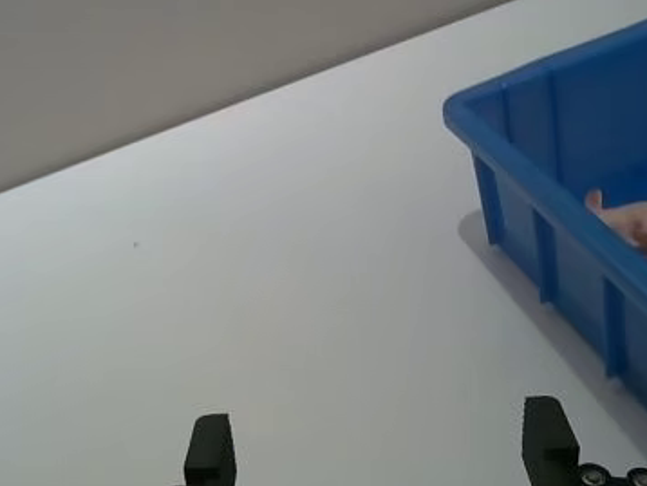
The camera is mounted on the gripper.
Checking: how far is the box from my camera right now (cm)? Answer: About 30.4 cm.
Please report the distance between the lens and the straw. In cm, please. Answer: I don't see any straw in this image.
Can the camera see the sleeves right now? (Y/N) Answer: N.
